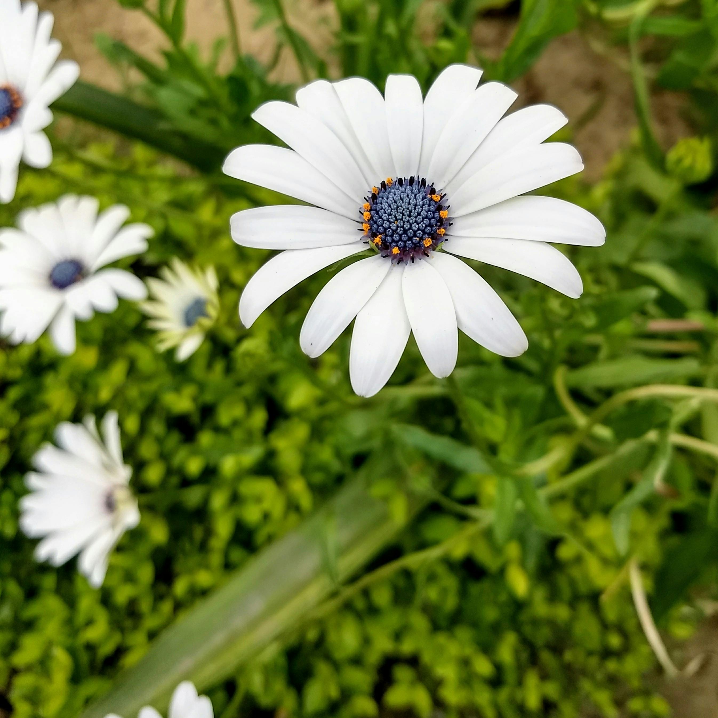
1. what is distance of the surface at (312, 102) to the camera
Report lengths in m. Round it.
I'd estimate 0.18 meters.
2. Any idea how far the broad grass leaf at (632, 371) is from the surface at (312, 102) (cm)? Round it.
10 centimeters
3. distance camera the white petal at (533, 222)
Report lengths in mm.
167 millimeters from the camera.
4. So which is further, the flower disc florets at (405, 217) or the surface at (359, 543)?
The surface at (359, 543), by depth.
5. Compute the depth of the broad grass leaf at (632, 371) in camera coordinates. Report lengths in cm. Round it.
I'd estimate 23 centimeters.
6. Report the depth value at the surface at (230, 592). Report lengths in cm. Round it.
I'd estimate 25 centimeters.
